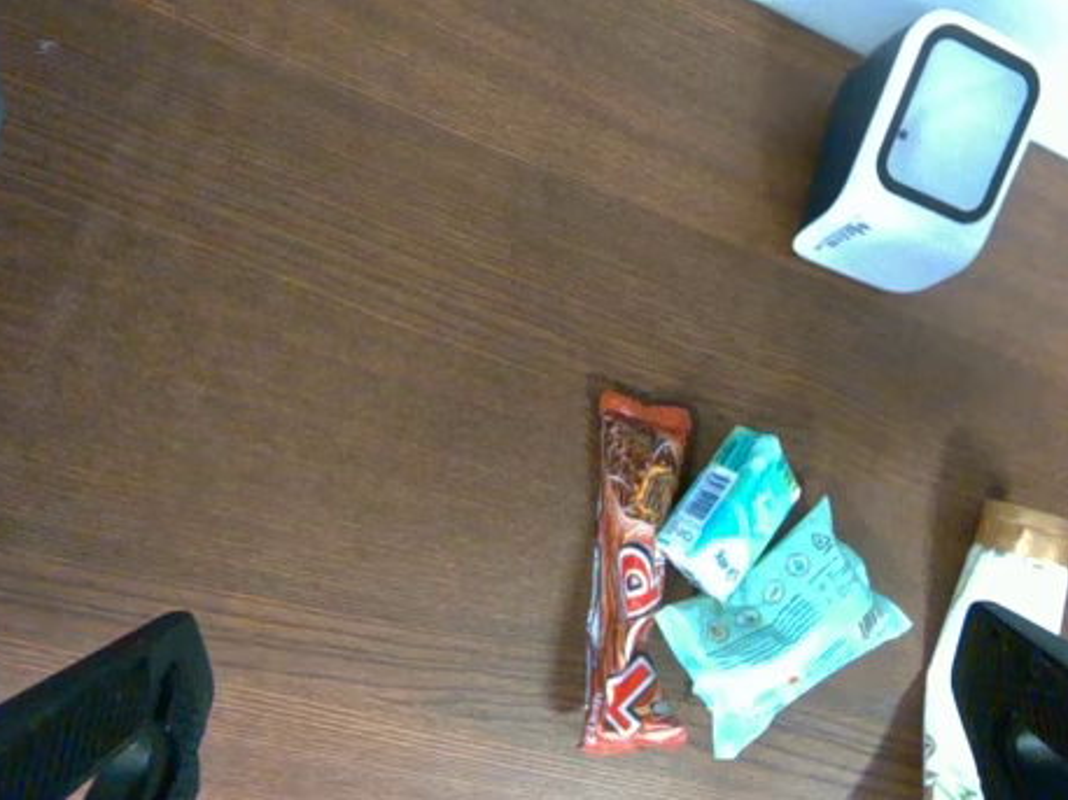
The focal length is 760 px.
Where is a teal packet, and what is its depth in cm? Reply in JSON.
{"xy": [759, 647], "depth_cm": 37.3}
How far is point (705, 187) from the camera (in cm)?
43.1
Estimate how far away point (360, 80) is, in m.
0.379
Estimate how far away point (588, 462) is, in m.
0.395
